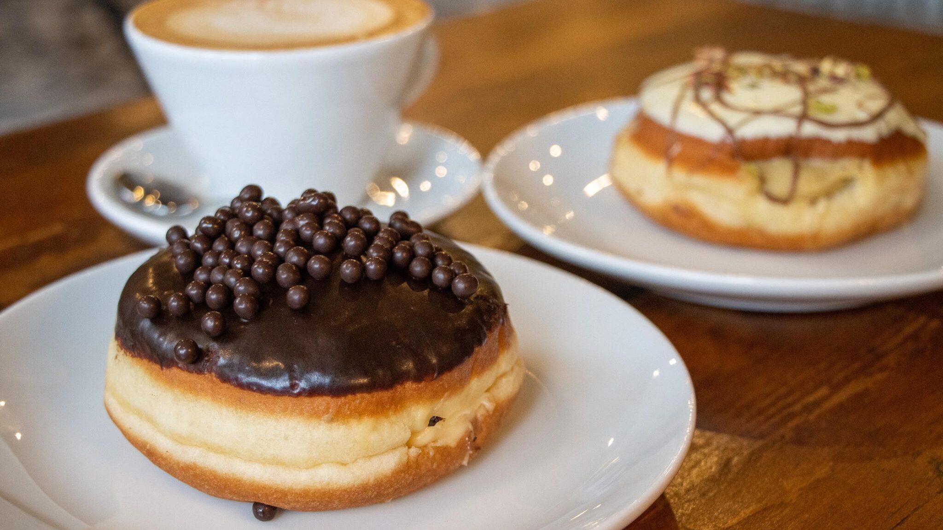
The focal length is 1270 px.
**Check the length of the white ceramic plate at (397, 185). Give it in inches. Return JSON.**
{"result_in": 5.9}

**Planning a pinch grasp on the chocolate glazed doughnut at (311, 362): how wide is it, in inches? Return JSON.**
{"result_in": 4.0}

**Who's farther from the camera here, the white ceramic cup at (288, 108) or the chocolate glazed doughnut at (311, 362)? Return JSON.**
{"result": "white ceramic cup"}

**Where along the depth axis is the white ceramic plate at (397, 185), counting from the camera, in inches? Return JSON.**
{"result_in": 19.1}

